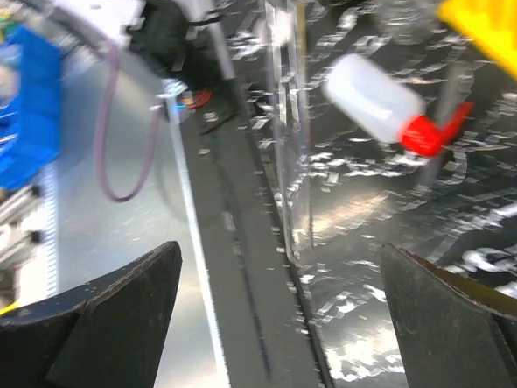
### Which side of the frame, right or left, holds the bottle at pixel 383,106?
right

### Which direction in the camera image, right or left, would you advise sending the gripper so it ends up farther from the bottle at pixel 383,106?
left

